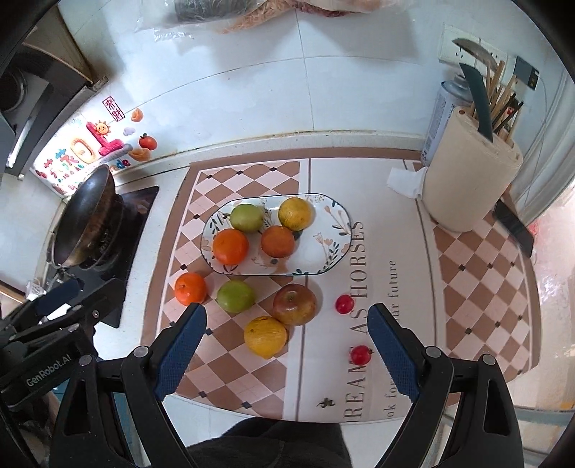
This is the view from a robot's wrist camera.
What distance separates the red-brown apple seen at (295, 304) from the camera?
298 mm
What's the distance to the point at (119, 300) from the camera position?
121 mm
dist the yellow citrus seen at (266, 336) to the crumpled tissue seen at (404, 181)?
394 mm
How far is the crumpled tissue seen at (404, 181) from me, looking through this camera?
404 mm
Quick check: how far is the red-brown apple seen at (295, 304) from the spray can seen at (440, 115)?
441 mm
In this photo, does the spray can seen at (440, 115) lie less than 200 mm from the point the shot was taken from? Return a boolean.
false
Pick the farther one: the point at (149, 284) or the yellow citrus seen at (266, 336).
the point at (149, 284)
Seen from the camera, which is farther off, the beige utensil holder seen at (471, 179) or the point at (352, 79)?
the point at (352, 79)
